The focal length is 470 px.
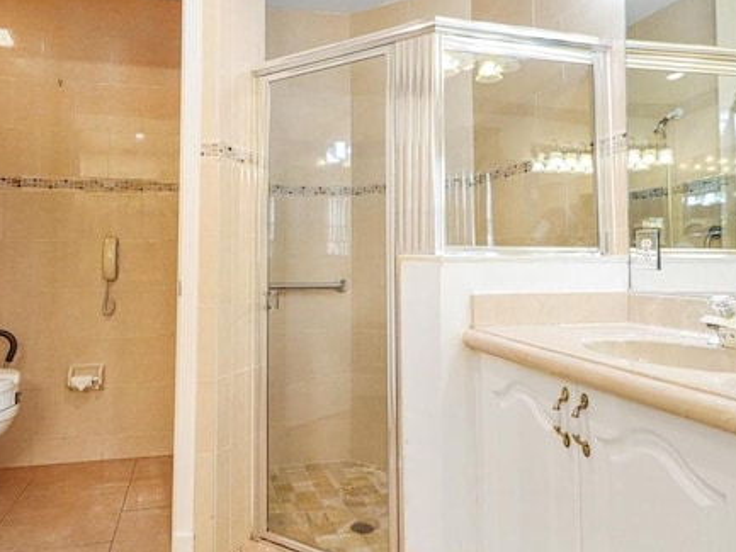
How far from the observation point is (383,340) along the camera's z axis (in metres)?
1.84

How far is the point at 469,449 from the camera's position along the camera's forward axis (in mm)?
1453

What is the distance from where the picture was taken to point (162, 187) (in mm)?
2424

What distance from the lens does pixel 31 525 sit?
1.73 m

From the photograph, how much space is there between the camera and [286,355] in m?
2.04

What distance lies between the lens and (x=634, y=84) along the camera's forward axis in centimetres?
160

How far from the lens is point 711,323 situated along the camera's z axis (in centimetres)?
122

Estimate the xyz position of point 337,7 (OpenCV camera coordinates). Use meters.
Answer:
(-0.18, -1.55, 2.60)

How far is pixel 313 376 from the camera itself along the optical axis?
2199 millimetres

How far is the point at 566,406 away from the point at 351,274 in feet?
3.88

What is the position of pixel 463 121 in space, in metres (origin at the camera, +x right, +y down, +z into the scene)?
(0.35, -0.60, 1.83)

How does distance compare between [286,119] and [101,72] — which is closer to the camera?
[286,119]

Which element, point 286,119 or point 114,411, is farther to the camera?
point 114,411

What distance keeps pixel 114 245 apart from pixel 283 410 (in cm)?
124

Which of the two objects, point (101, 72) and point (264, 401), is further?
point (101, 72)

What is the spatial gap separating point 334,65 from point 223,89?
0.43m

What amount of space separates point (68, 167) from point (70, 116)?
0.28 meters

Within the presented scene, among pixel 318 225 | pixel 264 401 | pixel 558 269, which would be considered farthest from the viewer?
pixel 318 225

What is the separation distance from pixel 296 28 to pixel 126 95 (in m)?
1.04

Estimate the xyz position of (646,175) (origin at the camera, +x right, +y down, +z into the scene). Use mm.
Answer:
(848, -318, 1585)

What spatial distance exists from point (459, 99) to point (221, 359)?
50.5 inches

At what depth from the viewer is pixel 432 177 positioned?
1.58 m

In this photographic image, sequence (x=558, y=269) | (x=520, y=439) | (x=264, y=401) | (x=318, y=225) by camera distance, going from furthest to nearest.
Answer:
(x=318, y=225) > (x=264, y=401) > (x=558, y=269) > (x=520, y=439)
